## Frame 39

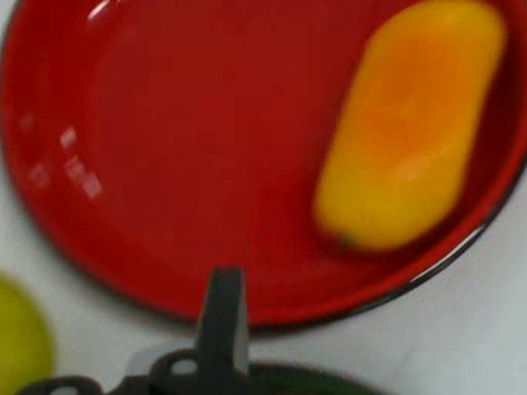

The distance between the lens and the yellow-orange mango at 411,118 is 36.5cm.
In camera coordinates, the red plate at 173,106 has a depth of 43.6cm.
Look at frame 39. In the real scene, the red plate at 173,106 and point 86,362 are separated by 12.3cm, point to point.
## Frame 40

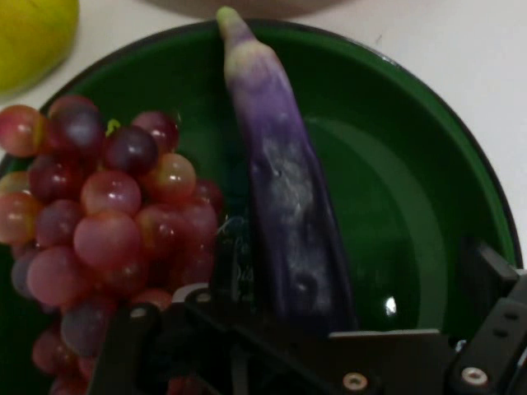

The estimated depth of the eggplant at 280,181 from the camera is 17.4cm.
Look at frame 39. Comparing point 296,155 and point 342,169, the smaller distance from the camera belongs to point 342,169.
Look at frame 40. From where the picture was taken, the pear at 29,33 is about 21.4cm away.
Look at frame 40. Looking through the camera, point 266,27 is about 20.8cm away.
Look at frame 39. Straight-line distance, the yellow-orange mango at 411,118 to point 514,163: 4.6cm.
